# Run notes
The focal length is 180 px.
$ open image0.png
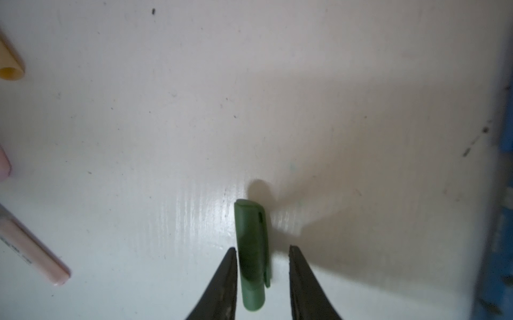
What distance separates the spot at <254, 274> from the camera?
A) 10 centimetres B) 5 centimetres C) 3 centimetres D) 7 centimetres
A
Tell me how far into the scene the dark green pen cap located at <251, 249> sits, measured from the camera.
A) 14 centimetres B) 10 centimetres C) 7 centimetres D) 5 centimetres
B
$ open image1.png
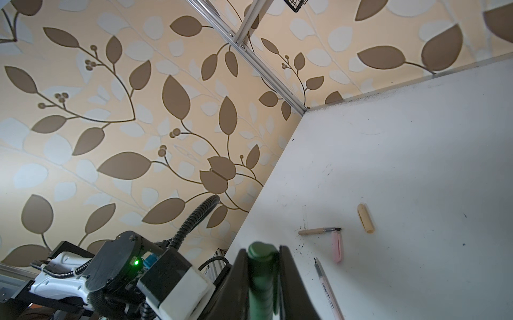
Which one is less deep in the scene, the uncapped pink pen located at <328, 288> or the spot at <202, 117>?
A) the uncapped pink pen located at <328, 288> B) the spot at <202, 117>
A
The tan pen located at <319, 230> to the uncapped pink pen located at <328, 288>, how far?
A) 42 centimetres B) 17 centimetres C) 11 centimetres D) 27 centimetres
C
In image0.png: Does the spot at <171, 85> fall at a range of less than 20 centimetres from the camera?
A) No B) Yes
B
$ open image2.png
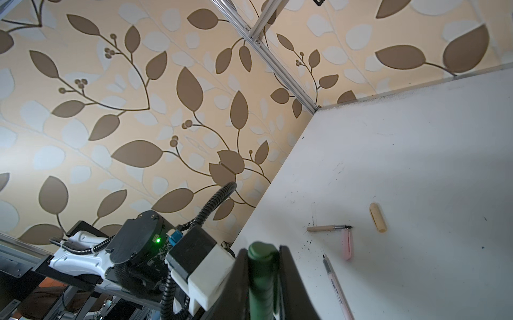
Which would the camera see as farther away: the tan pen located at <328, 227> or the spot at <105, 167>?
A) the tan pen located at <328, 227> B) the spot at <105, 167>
B
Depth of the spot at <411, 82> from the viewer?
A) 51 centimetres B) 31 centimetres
A
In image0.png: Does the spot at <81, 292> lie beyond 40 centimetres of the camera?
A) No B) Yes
A
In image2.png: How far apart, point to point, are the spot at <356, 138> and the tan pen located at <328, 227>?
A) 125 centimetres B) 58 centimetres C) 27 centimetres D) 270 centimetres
C
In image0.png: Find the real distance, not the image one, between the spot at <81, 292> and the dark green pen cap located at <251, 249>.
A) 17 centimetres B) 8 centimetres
A
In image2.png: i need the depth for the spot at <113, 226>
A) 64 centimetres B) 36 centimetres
A
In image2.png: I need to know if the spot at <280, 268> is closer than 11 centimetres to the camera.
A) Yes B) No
A
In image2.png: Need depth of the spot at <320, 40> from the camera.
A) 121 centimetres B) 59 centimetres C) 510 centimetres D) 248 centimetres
B
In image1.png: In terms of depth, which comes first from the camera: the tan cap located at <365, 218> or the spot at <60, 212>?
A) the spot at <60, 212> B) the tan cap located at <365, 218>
B
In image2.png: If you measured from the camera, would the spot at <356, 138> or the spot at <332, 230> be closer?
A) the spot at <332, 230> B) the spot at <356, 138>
A
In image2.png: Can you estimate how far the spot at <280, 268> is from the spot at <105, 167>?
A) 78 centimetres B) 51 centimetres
A
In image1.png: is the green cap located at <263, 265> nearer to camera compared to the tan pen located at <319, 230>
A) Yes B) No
A
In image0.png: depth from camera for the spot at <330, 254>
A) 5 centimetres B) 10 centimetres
B
